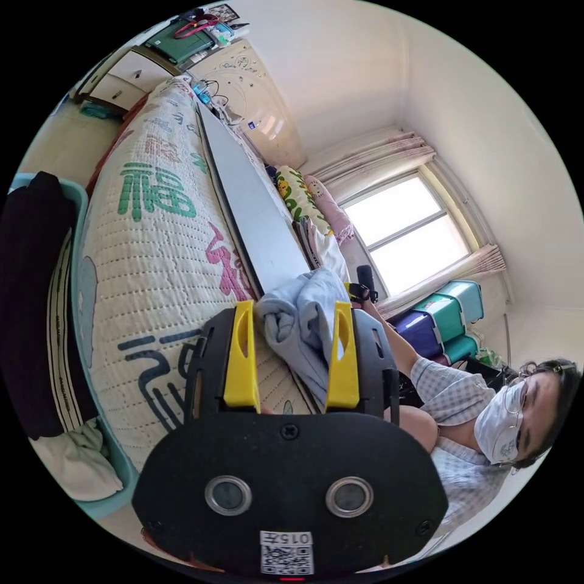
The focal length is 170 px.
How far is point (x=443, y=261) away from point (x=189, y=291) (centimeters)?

263.9

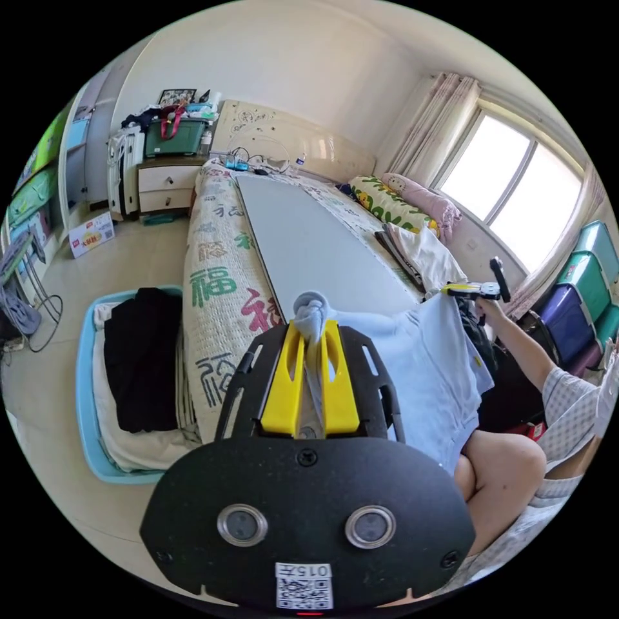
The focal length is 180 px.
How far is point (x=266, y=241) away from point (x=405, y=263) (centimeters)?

58.2

